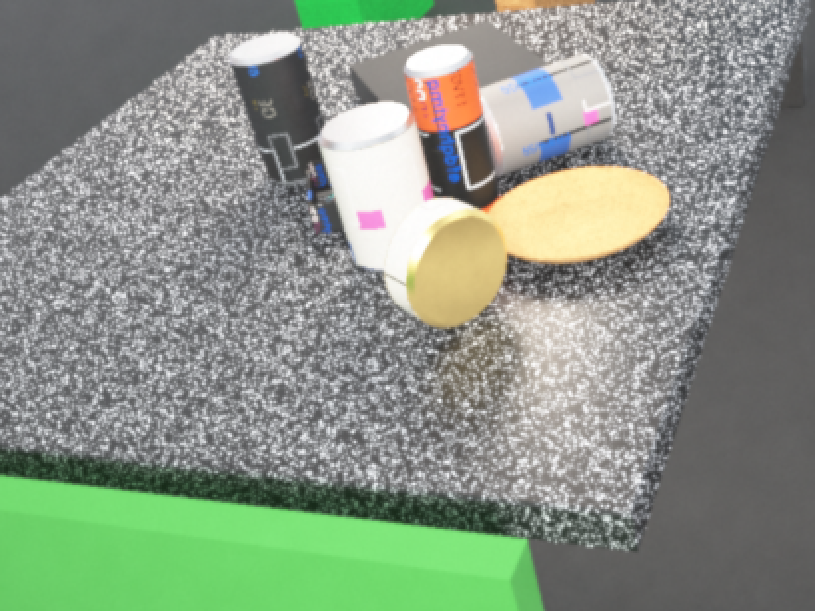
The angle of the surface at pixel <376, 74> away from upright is 89°.
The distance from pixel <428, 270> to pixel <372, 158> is 11.6 cm.
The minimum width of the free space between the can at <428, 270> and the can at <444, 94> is 8.4 cm.
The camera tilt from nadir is 59°.
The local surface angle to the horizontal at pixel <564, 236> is 0°.
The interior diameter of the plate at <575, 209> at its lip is 13.7 cm.
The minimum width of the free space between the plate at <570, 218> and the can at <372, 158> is 3.7 cm.
